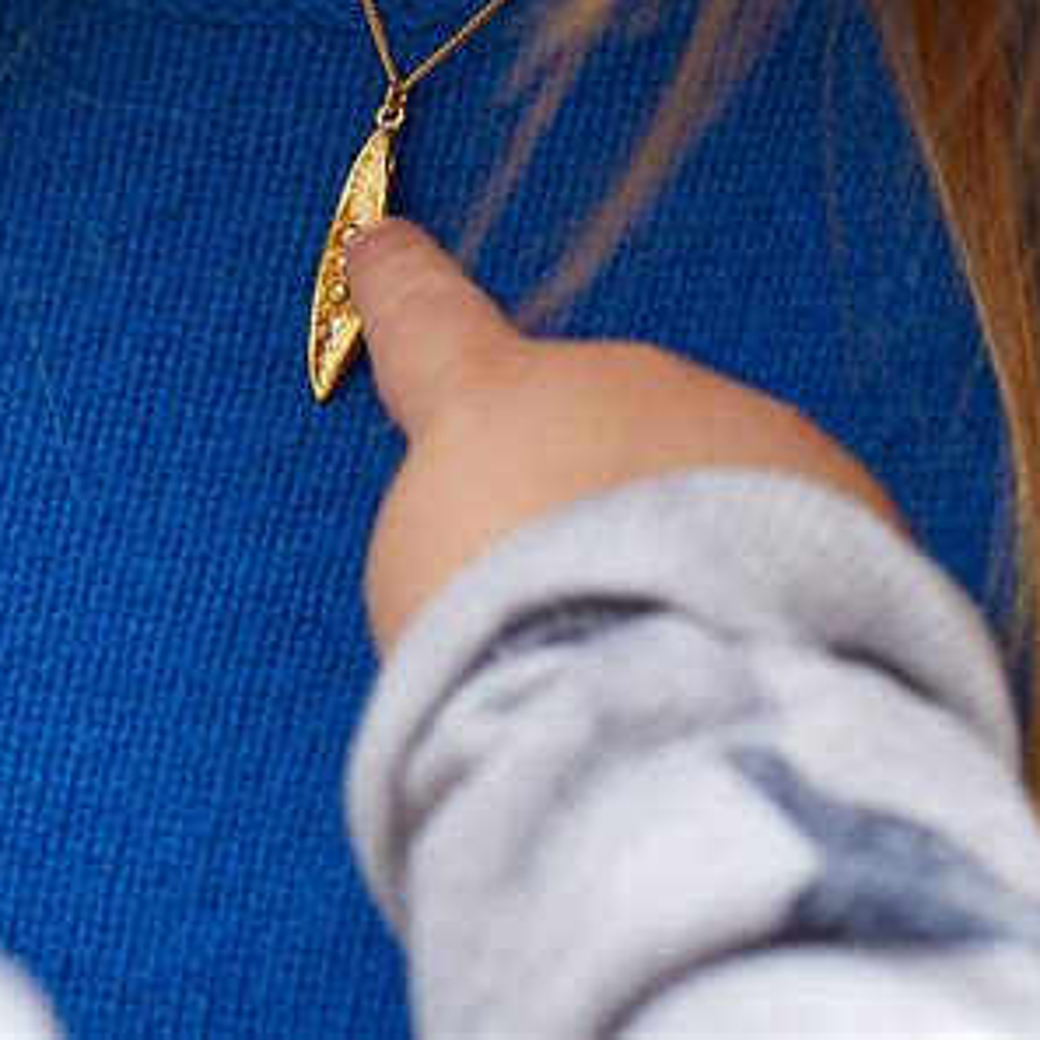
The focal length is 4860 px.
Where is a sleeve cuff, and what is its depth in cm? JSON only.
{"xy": [698, 576], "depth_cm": 51.8}
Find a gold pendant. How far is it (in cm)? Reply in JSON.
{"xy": [334, 257], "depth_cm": 63.7}
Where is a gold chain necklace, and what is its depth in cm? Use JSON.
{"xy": [393, 106], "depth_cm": 64.8}
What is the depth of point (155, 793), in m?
0.612
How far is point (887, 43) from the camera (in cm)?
63.0
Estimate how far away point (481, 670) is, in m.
0.515
